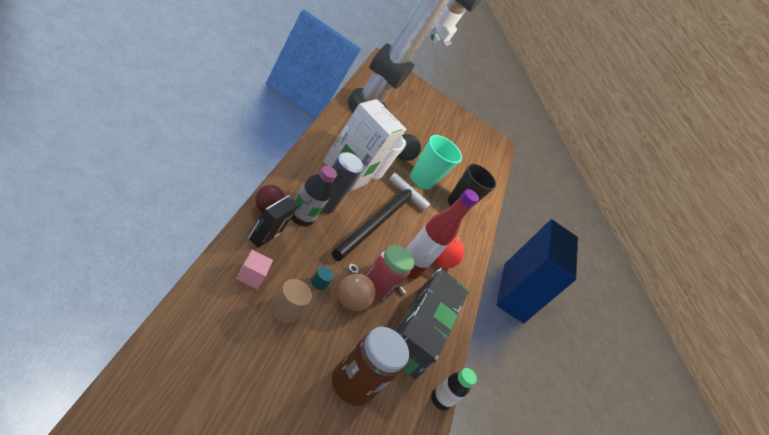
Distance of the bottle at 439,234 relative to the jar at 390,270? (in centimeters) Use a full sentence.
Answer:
distance from the jar at 390,270 to the bottle at 439,234 is roughly 13 centimeters
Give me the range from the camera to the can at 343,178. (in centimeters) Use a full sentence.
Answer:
In camera coordinates, the can at 343,178 has a depth of 120 centimeters.
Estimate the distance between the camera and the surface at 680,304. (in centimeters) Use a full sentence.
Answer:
From where the picture was taken, the surface at 680,304 is about 322 centimeters away.
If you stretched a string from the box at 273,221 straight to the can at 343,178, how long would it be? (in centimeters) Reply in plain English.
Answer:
Straight-line distance, the box at 273,221 to the can at 343,178: 19 centimeters.
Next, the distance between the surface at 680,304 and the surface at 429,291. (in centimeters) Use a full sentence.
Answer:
The segment joining the surface at 680,304 and the surface at 429,291 has a length of 253 centimeters.
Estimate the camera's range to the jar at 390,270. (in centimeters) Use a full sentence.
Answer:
Measured from the camera, the jar at 390,270 is 113 centimeters away.
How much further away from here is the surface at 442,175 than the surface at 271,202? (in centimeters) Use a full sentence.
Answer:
The surface at 442,175 is more remote from the camera than the surface at 271,202 by 33 centimeters.
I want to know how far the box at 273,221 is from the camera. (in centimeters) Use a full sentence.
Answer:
Seen from the camera, the box at 273,221 lies at a depth of 108 centimeters.
